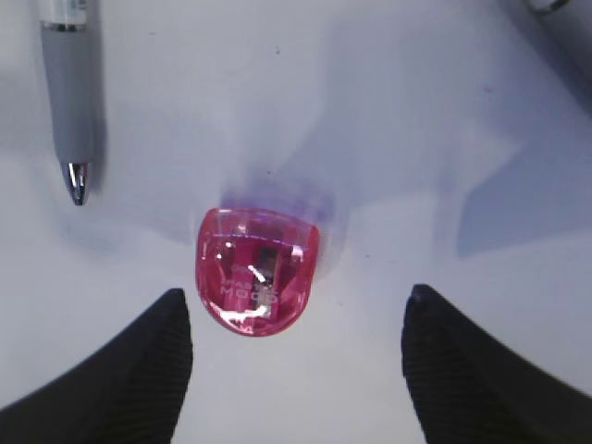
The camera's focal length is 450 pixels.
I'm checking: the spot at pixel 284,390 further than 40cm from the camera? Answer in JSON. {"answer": false}
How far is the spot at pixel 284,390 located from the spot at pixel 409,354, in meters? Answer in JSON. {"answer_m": 0.083}
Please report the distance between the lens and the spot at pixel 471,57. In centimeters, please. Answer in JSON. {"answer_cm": 11.9}
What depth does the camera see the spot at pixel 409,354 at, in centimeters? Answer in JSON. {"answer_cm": 11.4}
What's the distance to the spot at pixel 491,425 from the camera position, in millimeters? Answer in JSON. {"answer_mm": 71}
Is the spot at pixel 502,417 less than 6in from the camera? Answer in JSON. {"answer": true}
